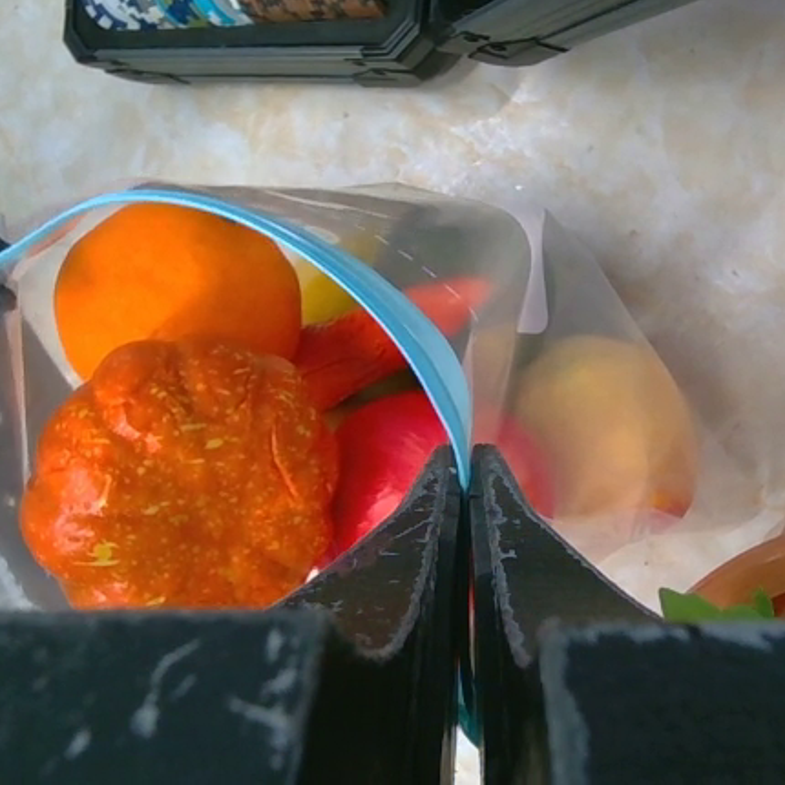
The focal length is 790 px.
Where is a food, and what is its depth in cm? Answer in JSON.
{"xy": [185, 475], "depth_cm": 19.1}
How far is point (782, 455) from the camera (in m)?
0.318
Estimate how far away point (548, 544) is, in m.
0.097
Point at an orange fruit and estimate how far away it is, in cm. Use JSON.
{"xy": [174, 274], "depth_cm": 21.6}
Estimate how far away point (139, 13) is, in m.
0.371
